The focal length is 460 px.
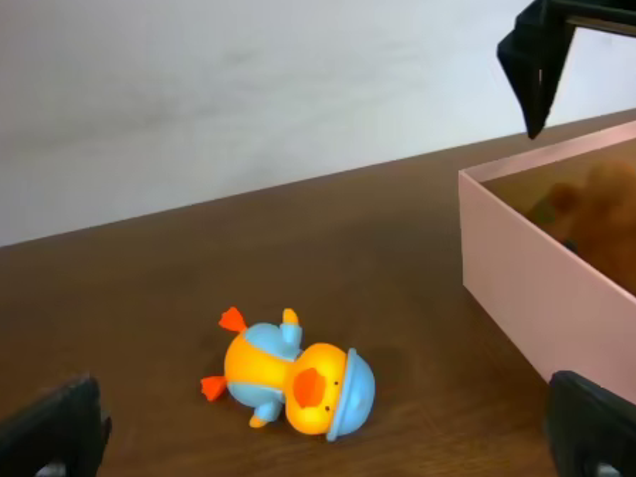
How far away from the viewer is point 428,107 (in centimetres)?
59.2

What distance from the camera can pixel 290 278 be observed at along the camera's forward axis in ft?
1.420

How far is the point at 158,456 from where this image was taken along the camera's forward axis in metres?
0.294

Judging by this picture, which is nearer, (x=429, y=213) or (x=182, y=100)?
(x=429, y=213)

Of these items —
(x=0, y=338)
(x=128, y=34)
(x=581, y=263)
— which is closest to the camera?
(x=581, y=263)

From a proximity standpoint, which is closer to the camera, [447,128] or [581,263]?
[581,263]

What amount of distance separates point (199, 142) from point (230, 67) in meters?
0.103

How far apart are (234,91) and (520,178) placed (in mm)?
367

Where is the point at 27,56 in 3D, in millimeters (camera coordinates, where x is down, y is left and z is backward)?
(-209, 333, -531)

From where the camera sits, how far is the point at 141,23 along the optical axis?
1.715 ft

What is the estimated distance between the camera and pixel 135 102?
564 millimetres

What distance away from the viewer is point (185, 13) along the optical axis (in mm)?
521

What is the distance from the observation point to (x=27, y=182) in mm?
603

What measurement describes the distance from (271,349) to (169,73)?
1.316 ft

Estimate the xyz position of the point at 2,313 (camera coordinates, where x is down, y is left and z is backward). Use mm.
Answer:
(79, 333, -492)

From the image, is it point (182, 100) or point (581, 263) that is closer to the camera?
point (581, 263)

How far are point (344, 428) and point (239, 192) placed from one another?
42.3 cm

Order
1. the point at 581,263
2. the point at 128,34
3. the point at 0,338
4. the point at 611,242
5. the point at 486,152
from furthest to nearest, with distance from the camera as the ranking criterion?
1. the point at 486,152
2. the point at 128,34
3. the point at 0,338
4. the point at 611,242
5. the point at 581,263

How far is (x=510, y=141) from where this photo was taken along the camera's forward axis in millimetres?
599

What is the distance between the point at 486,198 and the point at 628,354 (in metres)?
0.121

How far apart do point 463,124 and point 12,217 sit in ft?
2.029

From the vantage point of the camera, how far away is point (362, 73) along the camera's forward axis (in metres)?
0.566

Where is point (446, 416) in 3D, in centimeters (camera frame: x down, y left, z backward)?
(10.7, -7.7, -27.4)
